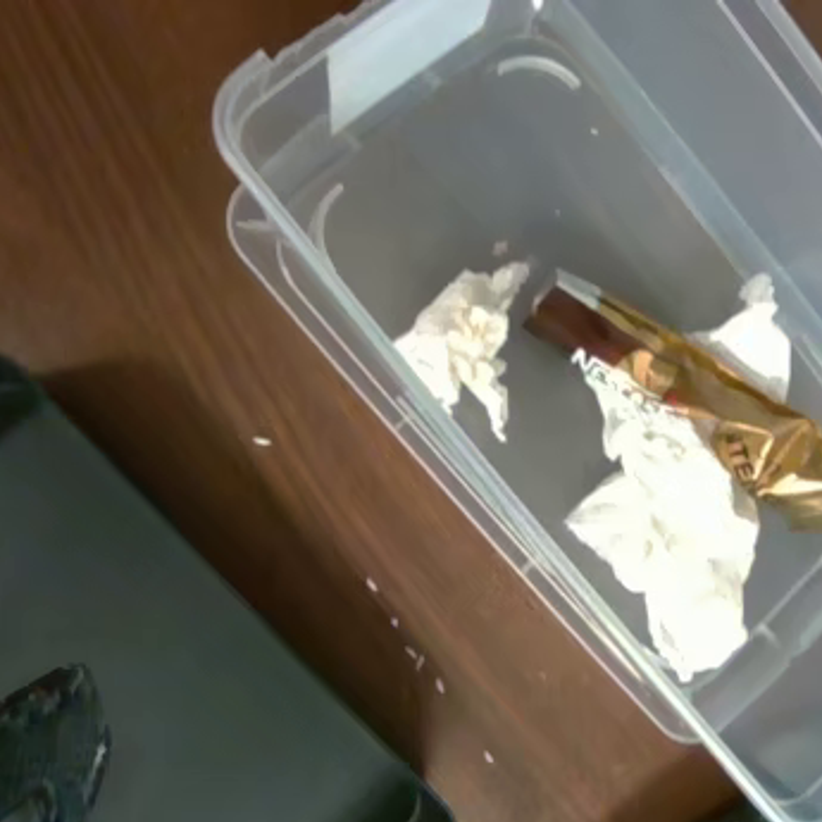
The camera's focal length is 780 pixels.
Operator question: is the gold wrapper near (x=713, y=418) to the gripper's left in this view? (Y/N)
N
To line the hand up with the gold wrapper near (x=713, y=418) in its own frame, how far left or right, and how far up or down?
Shift 0.095 m to the right and 0.066 m down.
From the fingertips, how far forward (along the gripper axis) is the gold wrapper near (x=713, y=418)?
About 0.225 m, forward only.
